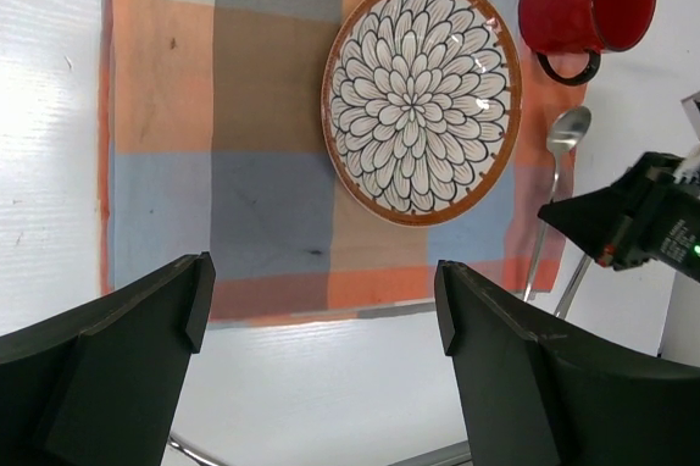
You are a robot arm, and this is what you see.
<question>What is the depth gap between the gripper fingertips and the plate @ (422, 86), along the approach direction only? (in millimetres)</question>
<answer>about 278 mm</answer>
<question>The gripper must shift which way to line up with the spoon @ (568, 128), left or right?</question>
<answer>right</answer>
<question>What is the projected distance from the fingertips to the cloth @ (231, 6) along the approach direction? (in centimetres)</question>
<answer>about 24.9 cm</answer>
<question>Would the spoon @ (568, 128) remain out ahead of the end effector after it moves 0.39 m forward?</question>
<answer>no</answer>
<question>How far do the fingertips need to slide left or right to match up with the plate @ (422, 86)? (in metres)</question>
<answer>right: 0.077 m</answer>
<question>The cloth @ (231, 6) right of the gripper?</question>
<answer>no</answer>
